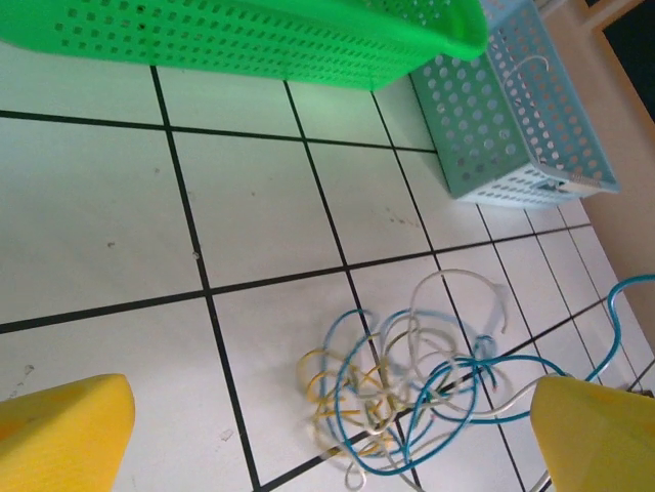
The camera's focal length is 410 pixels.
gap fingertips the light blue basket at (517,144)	306 millimetres.
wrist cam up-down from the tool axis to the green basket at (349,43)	75 millimetres up.
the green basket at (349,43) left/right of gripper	Right.
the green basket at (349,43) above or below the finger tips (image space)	Above.
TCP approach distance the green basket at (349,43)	224 millimetres.
